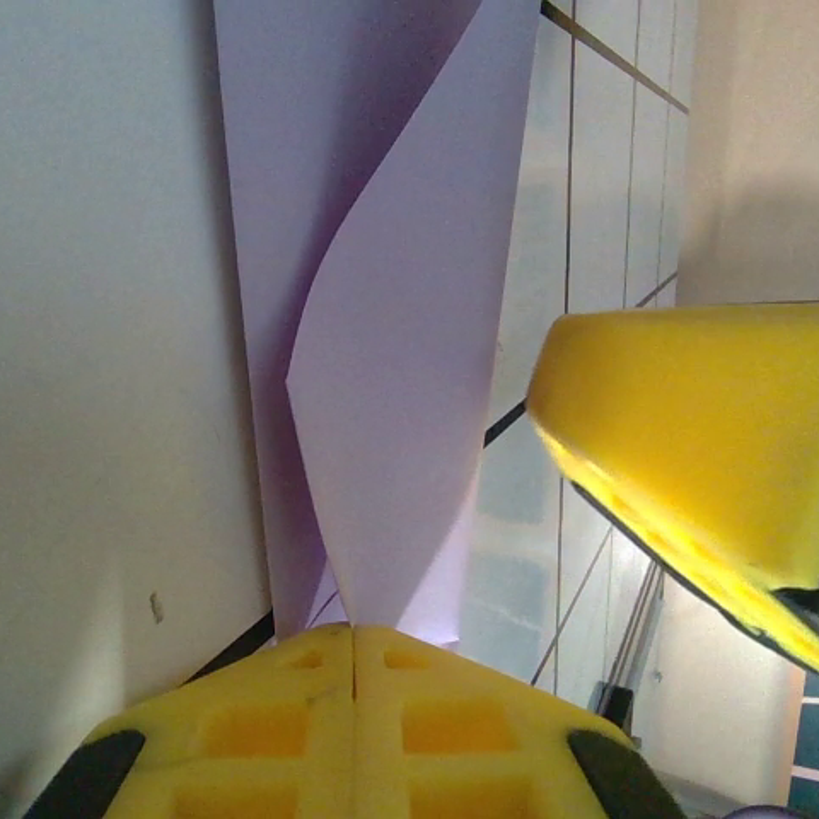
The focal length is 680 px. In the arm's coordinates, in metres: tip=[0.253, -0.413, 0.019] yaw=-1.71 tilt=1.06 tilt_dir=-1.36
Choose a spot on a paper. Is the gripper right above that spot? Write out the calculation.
Paper: at (376, 115)
Spot straight below the gripper: (288, 641)
Gap right in the picture ≈ 0.018 m
Gap up in the picture ≈ 0.076 m
Picture right, in the arm's axes = (cos(yaw), sin(yaw)) = (cos(-1.71), sin(-1.71)) = (-0.139, -0.990)
Picture up, in the arm's axes = (-sin(yaw), cos(yaw)) = (0.990, -0.139)
Move = gap right · picture right + gap up · picture up = 0.018 · (-0.139, -0.990) + 0.076 · (0.990, -0.139) = (0.073, -0.028) m
Target = tip + move = (0.253, -0.413) + (0.073, -0.028) = (0.326, -0.441) m
Length of the move = √(0.073² + (-0.028)²) = 0.078 m
Lined up (within 0.02 m)? 0.078 ≥ 0.02, so no
